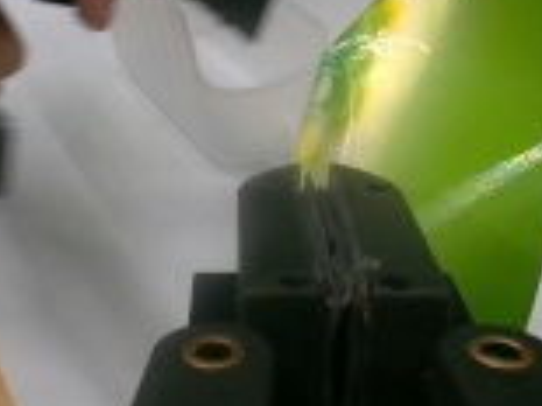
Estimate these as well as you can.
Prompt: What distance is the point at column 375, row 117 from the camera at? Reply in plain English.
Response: The depth is 4.9 in.

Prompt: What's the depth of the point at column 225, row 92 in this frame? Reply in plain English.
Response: About 12.7 in from the camera.

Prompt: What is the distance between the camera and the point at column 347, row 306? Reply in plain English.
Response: 3.2 in or so.

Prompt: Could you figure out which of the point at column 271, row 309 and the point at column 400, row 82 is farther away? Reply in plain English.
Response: The point at column 400, row 82 is further.

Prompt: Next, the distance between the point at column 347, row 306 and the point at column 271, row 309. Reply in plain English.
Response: ~0.4 in

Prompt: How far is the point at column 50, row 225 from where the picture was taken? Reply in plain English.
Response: Estimated at 13.3 in.

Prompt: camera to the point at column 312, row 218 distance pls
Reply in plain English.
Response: Approximately 3.7 in.

